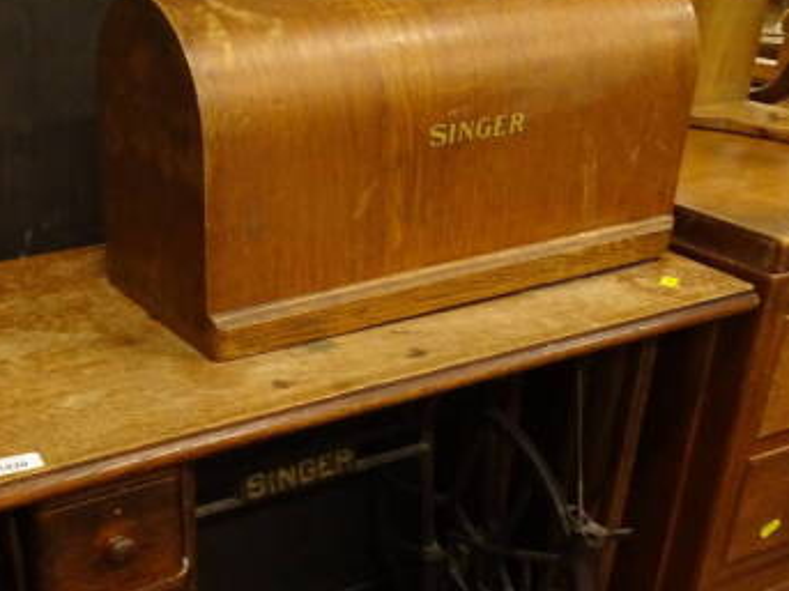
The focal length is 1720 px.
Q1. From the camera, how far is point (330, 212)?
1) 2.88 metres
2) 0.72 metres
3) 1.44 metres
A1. 3

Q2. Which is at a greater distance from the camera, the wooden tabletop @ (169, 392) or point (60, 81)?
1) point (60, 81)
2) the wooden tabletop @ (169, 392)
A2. 1

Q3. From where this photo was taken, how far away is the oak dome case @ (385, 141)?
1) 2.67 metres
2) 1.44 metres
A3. 2

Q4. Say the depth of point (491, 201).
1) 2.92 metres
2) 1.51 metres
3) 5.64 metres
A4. 2

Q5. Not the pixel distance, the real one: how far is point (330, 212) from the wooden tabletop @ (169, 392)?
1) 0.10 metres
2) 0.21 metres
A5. 2

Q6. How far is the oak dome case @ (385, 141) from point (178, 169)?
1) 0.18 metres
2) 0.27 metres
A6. 1

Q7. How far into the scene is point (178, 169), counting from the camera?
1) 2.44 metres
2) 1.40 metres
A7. 2

